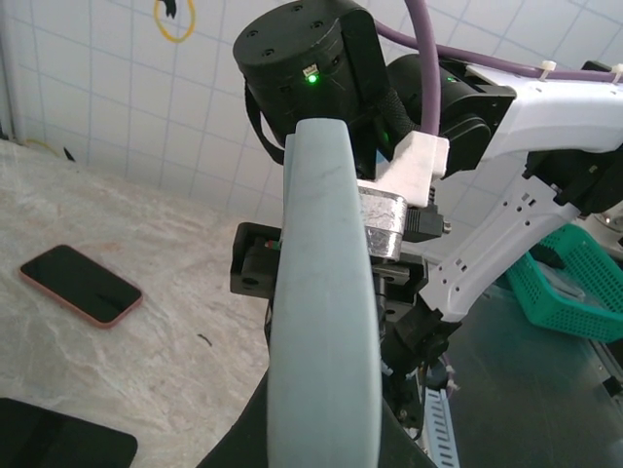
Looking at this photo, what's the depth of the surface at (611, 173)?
approximately 14.3 inches
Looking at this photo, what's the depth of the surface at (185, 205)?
approximately 28.3 inches
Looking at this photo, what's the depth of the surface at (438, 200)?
approximately 30.8 inches
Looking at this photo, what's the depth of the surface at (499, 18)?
approximately 23.2 inches
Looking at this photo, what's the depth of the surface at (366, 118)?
approximately 8.9 inches
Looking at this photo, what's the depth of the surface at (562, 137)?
approximately 12.3 inches
